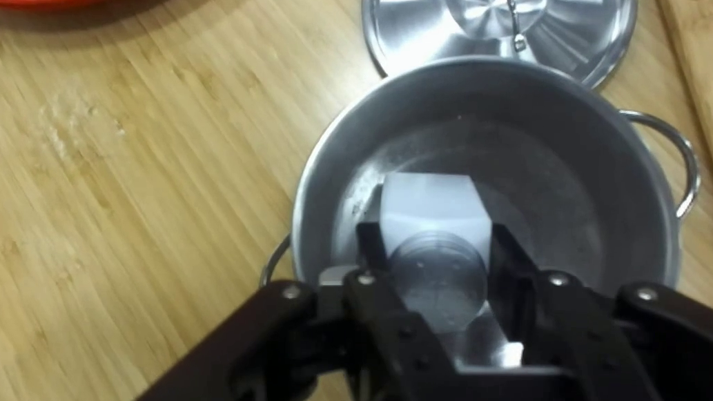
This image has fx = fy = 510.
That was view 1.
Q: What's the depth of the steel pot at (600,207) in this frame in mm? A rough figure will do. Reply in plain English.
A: The steel pot at (600,207) sits 182 mm from the camera.
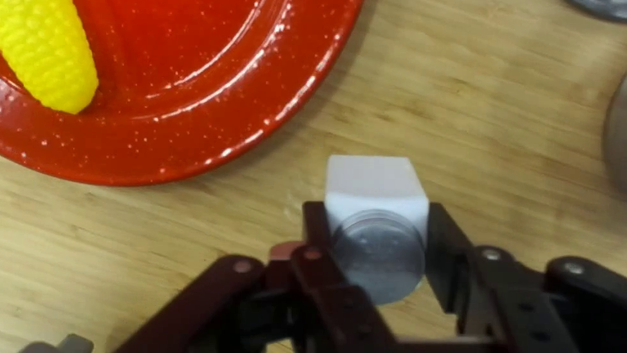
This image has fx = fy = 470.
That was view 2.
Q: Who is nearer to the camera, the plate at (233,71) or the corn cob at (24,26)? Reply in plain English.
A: For the plate at (233,71) versus the corn cob at (24,26), closer to the camera is the corn cob.
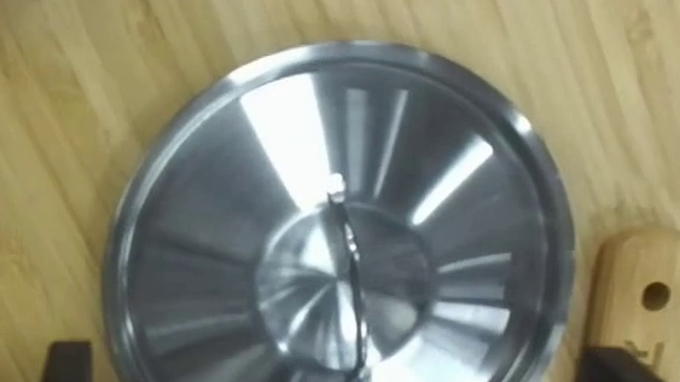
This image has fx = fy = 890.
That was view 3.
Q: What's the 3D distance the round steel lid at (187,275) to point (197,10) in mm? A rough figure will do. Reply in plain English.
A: The distance from the round steel lid at (187,275) to point (197,10) is 66 mm.
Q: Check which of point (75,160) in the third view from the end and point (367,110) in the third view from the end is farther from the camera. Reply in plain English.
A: Comparing how far point (75,160) in the third view from the end and point (367,110) in the third view from the end are from the camera, the farther is point (75,160) in the third view from the end.
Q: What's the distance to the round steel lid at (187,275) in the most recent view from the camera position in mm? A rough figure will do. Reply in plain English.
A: The round steel lid at (187,275) in the most recent view has a depth from the camera of 223 mm.
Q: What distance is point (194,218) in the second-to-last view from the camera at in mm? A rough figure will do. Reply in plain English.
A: The distance between the lens and point (194,218) in the second-to-last view is 280 mm.
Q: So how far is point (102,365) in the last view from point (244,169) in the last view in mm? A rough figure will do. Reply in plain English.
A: The straight-line distance between point (102,365) in the last view and point (244,169) in the last view is 65 mm.
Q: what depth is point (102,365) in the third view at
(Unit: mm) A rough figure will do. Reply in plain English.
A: Point (102,365) in the third view has a depth from the camera of 226 mm.
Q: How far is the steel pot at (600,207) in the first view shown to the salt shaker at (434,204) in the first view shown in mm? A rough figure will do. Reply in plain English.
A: Taking depth into account, the steel pot at (600,207) in the first view shown and the salt shaker at (434,204) in the first view shown are 63 mm apart.
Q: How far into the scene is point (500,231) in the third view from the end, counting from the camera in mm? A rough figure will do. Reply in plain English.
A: From where the picture was taken, point (500,231) in the third view from the end is about 161 mm away.
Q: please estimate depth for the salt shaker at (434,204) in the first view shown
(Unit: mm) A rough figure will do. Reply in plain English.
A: Looking through the camera, the salt shaker at (434,204) in the first view shown is about 166 mm away.
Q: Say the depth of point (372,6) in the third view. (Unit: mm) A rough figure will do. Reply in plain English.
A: The z-distance from the camera to point (372,6) in the third view is 228 mm.
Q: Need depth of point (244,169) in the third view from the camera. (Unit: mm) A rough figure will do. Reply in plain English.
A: Relative to the camera, point (244,169) in the third view sits at a depth of 222 mm.
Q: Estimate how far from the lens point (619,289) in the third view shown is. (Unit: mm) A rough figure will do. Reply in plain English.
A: Seen from the camera, point (619,289) in the third view shown lies at a depth of 247 mm.
